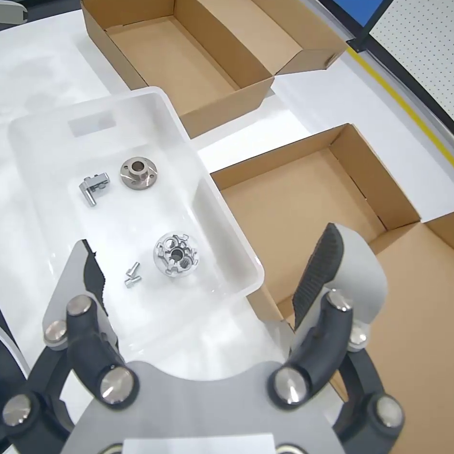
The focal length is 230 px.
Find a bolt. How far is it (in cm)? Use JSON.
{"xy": [133, 269], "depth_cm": 31.7}
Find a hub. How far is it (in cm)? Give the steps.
Position in the image: (138, 174)
Edge pixels: (120, 173), (157, 173)
Apparent size = 157 − 120 = 37 px
True size ≈ 5.5 cm
Depth = focal length × true size / apparent size = 230 × 5.5 / 37 = 34.2 cm
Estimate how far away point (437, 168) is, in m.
1.354
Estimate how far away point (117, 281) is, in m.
0.311
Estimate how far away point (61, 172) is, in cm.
34.2
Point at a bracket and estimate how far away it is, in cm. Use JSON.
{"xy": [92, 187], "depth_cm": 33.7}
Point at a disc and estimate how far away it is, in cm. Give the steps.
Position in the image: (176, 255)
Edge pixels: (169, 233), (180, 276)
Apparent size = √((180 − 169)² + (276 − 233)²) = 44 px
True size ≈ 5.8 cm
Depth = focal length × true size / apparent size = 230 × 5.8 / 44 = 30.3 cm
